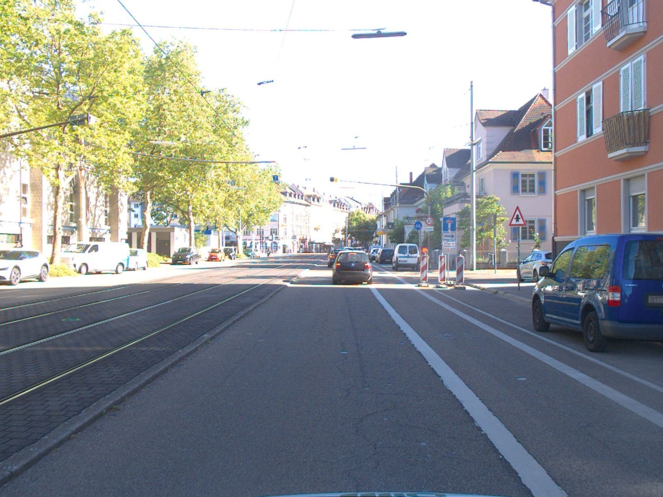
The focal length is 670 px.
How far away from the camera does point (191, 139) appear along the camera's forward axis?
49216mm

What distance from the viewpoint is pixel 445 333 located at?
12234mm

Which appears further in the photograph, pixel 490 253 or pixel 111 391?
pixel 490 253

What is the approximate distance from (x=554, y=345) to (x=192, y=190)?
169ft

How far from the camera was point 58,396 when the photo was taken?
21.4 ft

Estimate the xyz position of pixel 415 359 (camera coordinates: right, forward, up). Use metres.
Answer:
(1.17, 9.25, -1.47)

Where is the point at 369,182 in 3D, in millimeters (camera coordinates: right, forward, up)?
(2556, 44767, 4238)

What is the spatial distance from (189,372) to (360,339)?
3856mm

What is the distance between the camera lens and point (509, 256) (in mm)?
45896

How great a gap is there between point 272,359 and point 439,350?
2625 millimetres

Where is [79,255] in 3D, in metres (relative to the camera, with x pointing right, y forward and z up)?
(-14.54, 39.30, -0.38)

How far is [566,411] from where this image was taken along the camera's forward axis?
20.7ft

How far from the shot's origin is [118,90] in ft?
107

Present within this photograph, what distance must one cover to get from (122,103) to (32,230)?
14369 mm

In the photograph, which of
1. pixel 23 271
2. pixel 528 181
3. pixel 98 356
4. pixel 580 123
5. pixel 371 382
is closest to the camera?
pixel 371 382

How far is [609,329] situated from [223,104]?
45800 millimetres

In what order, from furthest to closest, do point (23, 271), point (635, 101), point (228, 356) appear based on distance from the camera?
point (23, 271), point (635, 101), point (228, 356)

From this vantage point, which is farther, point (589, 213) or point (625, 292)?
point (589, 213)

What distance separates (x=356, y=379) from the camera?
783cm

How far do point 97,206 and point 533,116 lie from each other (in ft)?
117

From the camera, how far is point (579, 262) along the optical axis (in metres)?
11.6

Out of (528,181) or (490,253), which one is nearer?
(490,253)

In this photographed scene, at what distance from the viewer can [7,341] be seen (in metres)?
10.2
